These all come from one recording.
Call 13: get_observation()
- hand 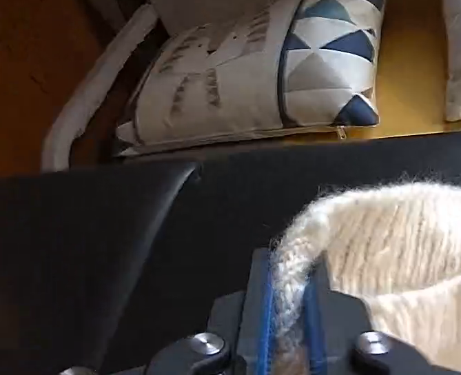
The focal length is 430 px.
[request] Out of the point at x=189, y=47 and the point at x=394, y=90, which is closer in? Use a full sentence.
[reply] In this photo, of the point at x=189, y=47 and the point at x=394, y=90, the one closer to the camera is the point at x=394, y=90.
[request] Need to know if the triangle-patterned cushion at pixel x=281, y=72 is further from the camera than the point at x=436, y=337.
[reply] yes
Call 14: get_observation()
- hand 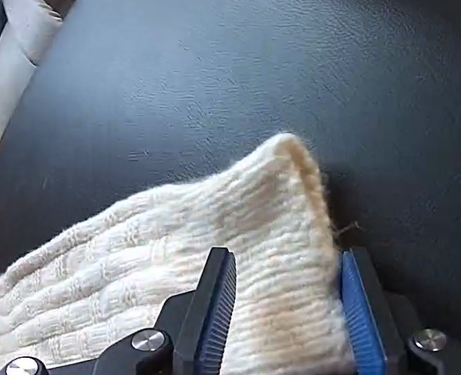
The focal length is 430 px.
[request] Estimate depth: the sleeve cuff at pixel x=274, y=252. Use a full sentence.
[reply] The camera depth at the sleeve cuff at pixel x=274, y=252 is 13.9 centimetres.
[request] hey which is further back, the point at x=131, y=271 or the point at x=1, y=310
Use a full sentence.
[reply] In terms of distance to the camera, between the point at x=131, y=271 and the point at x=1, y=310 the larger belongs to the point at x=1, y=310.
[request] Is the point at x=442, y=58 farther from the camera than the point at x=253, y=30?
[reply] no
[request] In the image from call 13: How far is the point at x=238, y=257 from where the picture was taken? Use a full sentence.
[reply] The z-distance from the camera to the point at x=238, y=257 is 29.4 centimetres.
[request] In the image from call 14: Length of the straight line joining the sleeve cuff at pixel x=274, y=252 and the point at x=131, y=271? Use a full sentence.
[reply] Measured in 3D, the distance from the sleeve cuff at pixel x=274, y=252 to the point at x=131, y=271 is 7.5 centimetres.
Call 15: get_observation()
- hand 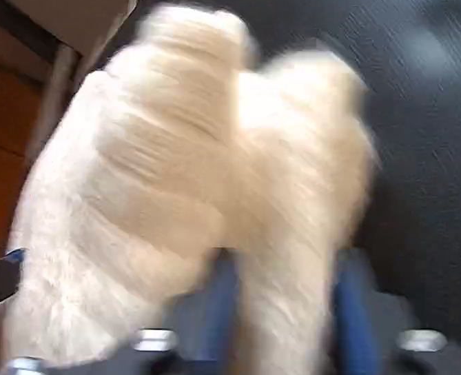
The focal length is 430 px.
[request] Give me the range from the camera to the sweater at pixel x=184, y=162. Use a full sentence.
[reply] From the viewpoint of this photo, the sweater at pixel x=184, y=162 is 11.3 centimetres away.
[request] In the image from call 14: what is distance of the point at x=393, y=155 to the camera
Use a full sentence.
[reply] Along the camera's viewing axis, the point at x=393, y=155 is 12.9 centimetres out.
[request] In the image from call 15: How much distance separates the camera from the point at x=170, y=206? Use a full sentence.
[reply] The camera sees the point at x=170, y=206 at a depth of 11.3 centimetres.
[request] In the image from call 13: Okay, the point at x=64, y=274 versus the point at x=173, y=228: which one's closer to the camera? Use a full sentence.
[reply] For the point at x=64, y=274 versus the point at x=173, y=228, closer to the camera is the point at x=173, y=228.
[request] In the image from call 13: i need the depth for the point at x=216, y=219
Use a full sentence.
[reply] The image puts the point at x=216, y=219 at a depth of 33.0 centimetres.
